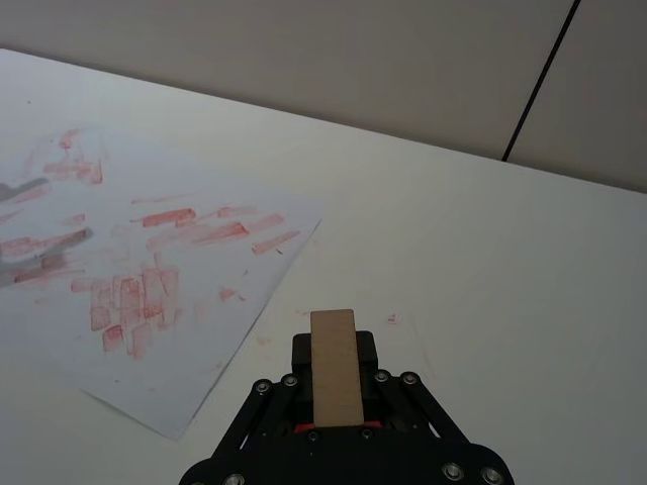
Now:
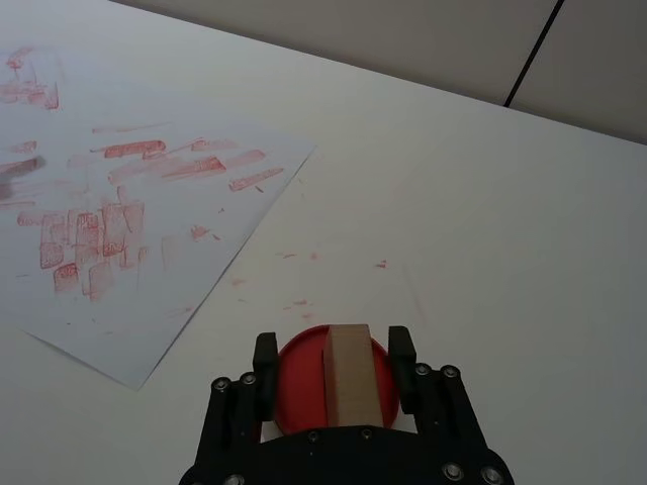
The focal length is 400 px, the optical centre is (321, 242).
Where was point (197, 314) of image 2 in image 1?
[227, 370]
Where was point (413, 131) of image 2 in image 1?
[418, 190]
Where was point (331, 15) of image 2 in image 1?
[339, 87]
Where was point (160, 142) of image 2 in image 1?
[190, 211]
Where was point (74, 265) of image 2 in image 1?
[119, 326]
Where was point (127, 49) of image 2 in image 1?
[160, 124]
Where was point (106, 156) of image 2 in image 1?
[144, 225]
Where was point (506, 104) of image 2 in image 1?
[504, 158]
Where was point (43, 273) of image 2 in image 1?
[94, 334]
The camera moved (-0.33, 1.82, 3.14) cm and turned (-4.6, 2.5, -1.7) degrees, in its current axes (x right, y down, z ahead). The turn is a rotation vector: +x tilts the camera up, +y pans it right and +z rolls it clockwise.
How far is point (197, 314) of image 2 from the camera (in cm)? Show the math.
In image 1: (227, 370)
Lens distortion: small
Without the rotation = (227, 370) rotated by (4.6, -2.5, 1.7) degrees = (207, 334)
Disparity in y = 334 - 314 = 20 px
Pixels from centre = 334 - 242 = 92 px
Depth = (focal length × move down - pixels from centre × move ahead) / disparity = (400 × 1.82 - 92 × 3.14) / 20 = (728 - 288.88) / 20 = 439.12 / 20 = 22.0 cm
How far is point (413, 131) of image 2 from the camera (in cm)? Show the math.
In image 1: (418, 190)
Lens distortion: small
Without the rotation = (418, 190) rotated by (4.6, -2.5, 1.7) degrees = (403, 160)
Disparity in y = 160 - 131 = 29 px
Pixels from centre = 160 - 242 = -82 px
Depth = (focal length × move down - pixels from centre × move ahead) / disparity = (400 × 1.82 - (-82) × 3.14) / 29 = (728 - (-257.48)) / 29 = 985.48 / 29 = 34.0 cm
